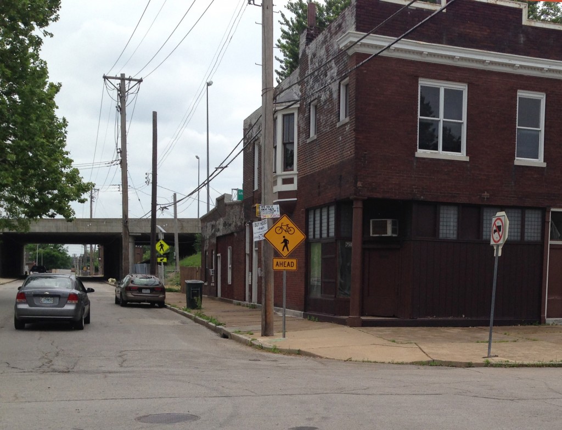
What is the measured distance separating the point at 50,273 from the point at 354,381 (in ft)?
35.0

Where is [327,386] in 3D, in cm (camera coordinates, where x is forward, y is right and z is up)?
(930, 68, -250)

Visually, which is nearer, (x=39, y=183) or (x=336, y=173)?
(x=336, y=173)

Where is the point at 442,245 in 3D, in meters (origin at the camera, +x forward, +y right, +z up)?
(17.64, 4.45, -0.85)

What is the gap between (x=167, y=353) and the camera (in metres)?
13.1

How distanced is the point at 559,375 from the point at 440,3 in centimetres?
1147

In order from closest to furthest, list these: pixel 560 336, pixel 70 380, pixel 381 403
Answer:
1. pixel 381 403
2. pixel 70 380
3. pixel 560 336

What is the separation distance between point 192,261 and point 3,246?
72.2ft

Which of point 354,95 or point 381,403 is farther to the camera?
point 354,95

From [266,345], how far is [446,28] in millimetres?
10081

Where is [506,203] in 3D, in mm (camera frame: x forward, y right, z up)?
(18250, 6454, 329)

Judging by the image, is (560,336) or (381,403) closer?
(381,403)

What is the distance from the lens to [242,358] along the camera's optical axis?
1266cm

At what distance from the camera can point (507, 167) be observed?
18250 millimetres

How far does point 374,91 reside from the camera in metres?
17.1

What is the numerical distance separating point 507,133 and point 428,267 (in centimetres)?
454

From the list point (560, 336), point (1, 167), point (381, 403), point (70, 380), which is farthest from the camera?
point (1, 167)

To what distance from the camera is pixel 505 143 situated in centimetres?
1823

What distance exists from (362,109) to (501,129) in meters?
4.31

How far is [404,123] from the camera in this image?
1739cm

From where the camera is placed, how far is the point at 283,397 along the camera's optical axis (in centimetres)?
837

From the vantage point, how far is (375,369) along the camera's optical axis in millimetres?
11477

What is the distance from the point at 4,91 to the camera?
25281 mm
